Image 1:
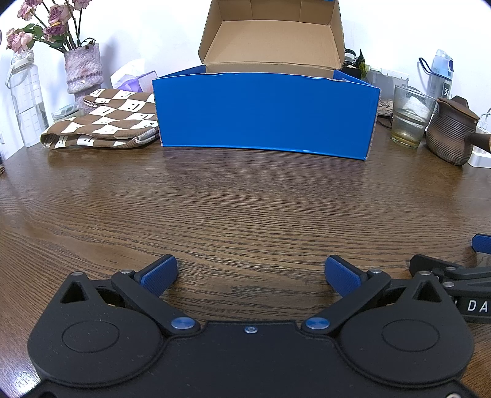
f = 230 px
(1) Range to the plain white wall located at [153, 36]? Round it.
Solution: I'd estimate 51 cm.
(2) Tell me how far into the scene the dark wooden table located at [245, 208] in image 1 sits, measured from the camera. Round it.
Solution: Roughly 21 cm.
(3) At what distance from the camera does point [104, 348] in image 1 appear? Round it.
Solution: Looks like 4 cm.
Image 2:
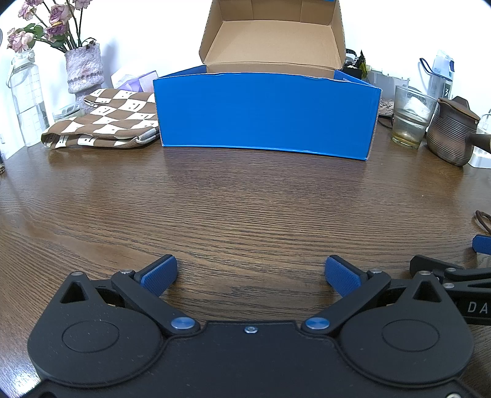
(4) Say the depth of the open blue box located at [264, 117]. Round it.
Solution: Approximately 27 cm.
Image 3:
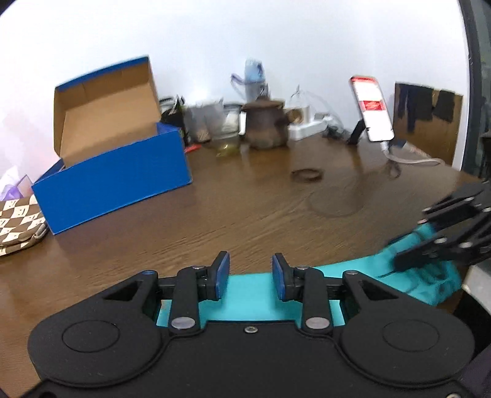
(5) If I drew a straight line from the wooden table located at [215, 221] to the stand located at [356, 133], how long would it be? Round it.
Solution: Around 39 cm.
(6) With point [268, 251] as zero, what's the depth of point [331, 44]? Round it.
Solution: It's 57 cm deeper.
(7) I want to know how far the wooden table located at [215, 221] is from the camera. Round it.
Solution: Approximately 29 cm.
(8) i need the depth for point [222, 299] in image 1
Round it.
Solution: About 14 cm from the camera.
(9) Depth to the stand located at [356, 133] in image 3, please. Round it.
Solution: 48 cm, roughly.
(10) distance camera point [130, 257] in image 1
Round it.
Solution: 16 cm from the camera.
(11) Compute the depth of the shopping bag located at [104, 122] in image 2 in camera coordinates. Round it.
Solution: About 35 cm from the camera.
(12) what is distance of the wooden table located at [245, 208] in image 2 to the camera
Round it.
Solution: 21 cm from the camera.
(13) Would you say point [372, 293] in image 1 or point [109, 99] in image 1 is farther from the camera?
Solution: Point [109, 99] in image 1 is further away.
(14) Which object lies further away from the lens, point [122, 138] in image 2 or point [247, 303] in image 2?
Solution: Point [122, 138] in image 2 lies farther out.
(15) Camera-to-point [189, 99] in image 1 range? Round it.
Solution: About 26 cm from the camera.
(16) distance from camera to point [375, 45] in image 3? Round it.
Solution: Maybe 87 cm.
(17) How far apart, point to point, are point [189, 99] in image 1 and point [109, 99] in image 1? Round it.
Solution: approx 33 cm
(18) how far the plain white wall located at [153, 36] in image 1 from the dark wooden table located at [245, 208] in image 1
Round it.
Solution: approx 66 cm
